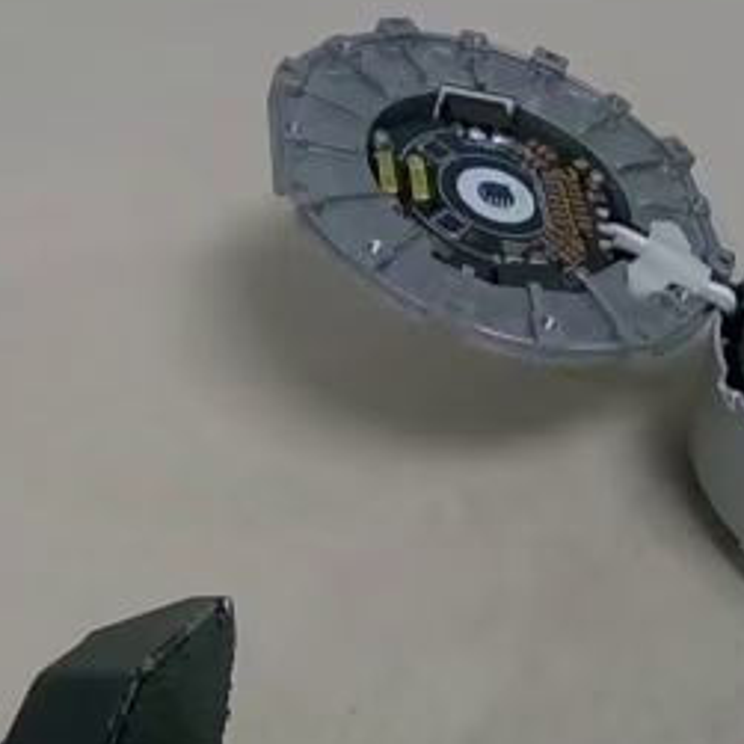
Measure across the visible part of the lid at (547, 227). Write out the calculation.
True size ≈ 9.1 cm
Endpoints: (298, 57), (699, 331)
Size in the image = sqrt((699 - 298)^2 + (331 - 57)^2) = 486 px
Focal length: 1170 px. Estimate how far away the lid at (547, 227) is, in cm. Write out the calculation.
Depth = focal length * true size / size in the image = 1170 * 9.1 / 486 = 21.9 cm
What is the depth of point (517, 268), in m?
0.20
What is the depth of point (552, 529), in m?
0.20
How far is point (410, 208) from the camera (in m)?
0.21
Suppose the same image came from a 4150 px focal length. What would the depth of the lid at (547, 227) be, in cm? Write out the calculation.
Depth = focal length * true size / size in the image = 4150 * 9.1 / 486 = 77.7 cm
